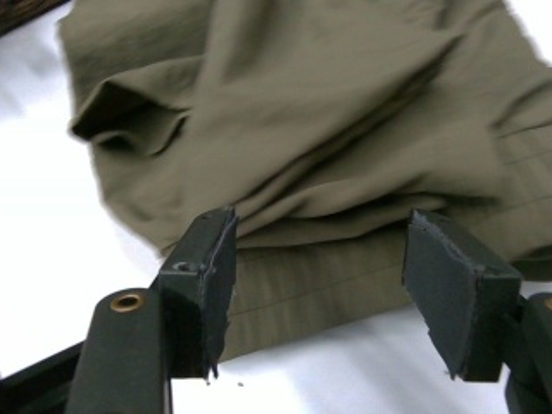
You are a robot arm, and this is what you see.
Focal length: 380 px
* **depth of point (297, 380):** 14.4 centimetres
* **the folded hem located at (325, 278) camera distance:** 14.4 centimetres
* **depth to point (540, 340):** 5.8 centimetres
